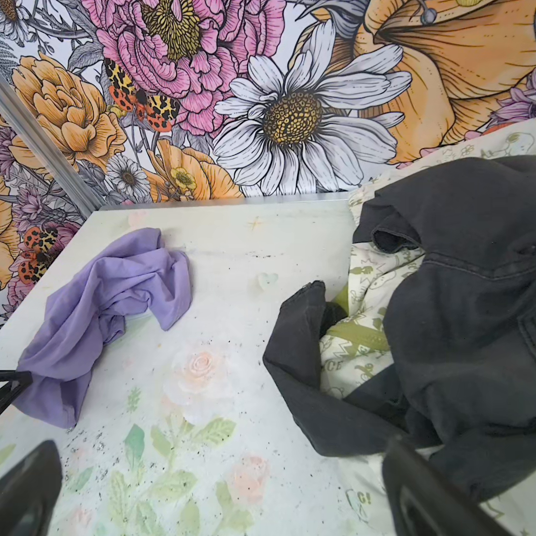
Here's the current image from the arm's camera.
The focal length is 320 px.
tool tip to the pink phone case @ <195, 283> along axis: not in frame
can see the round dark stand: NO
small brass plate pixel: no small brass plate in this image
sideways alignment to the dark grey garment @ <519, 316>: right by 227mm
